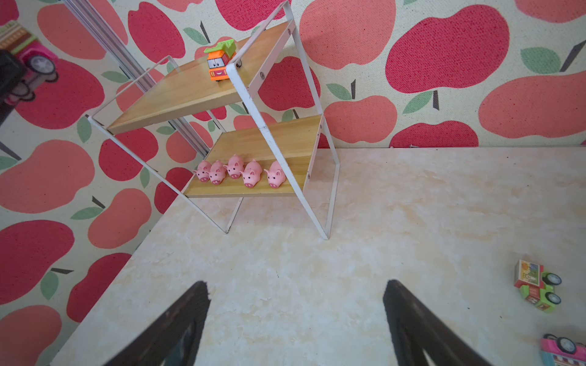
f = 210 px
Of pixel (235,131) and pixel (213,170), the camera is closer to pixel (213,170).
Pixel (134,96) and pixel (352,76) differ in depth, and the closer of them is pixel (352,76).
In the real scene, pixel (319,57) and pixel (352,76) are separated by 8.3 cm, point to point.
